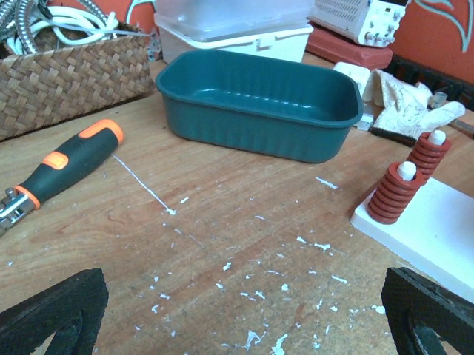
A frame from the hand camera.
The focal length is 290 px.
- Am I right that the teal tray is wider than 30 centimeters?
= no
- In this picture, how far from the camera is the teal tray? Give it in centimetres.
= 30.9
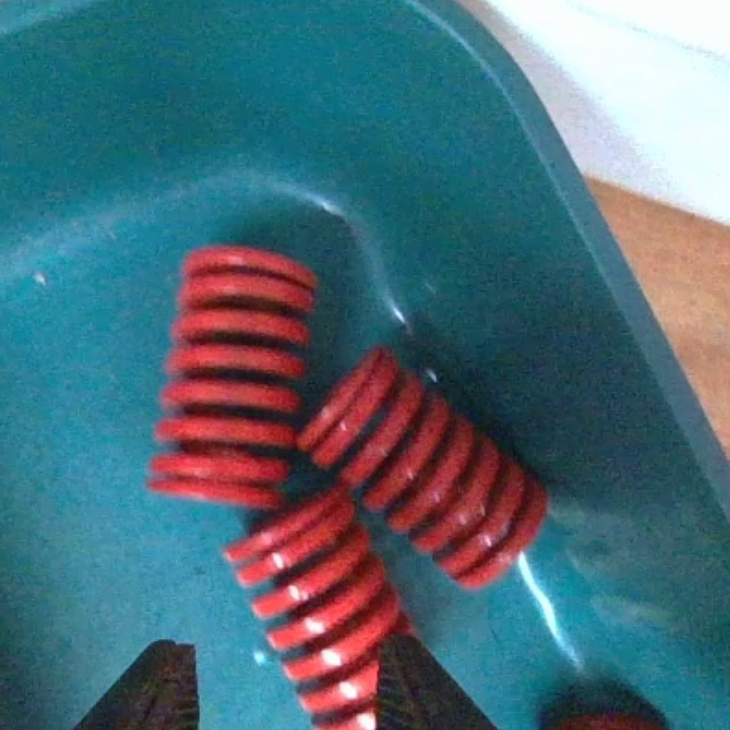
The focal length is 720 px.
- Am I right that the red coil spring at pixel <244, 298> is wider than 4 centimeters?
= no
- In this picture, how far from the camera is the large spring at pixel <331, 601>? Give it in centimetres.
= 14.4
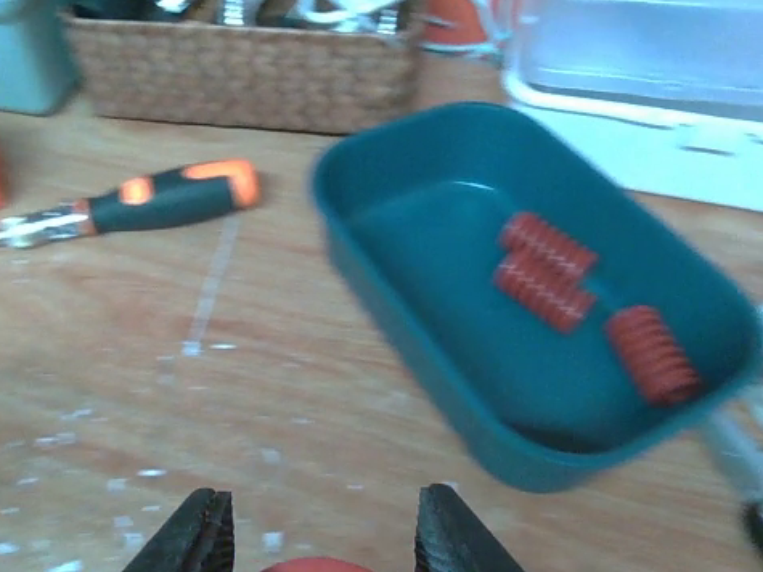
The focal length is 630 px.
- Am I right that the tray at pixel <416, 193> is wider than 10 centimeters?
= yes
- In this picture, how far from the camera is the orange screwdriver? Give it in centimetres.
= 41.2
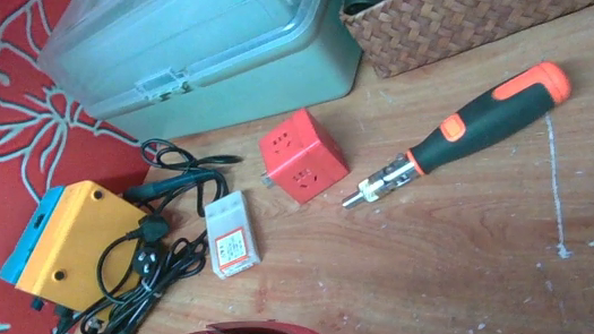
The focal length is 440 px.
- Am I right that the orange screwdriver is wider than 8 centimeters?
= no
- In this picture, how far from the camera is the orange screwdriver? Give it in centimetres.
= 31.7
